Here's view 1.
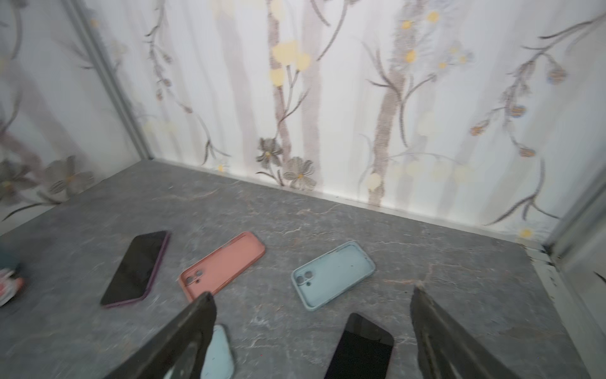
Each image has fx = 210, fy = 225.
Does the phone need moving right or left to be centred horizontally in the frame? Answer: right
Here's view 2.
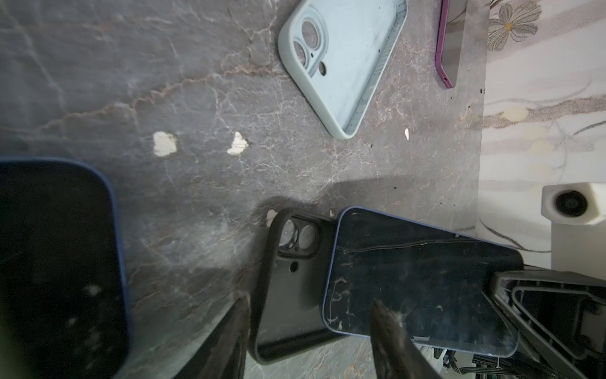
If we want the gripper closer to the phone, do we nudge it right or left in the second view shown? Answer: right
